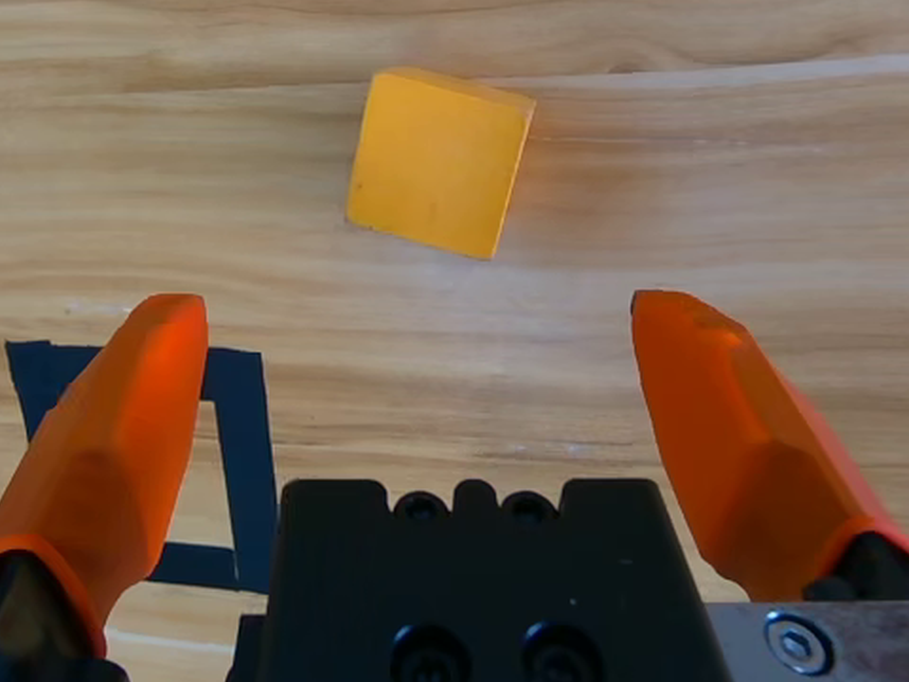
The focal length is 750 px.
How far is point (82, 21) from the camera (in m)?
0.231
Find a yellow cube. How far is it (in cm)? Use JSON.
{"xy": [442, 139], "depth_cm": 17.9}
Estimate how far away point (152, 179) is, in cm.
24.3
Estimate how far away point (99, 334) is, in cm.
26.6
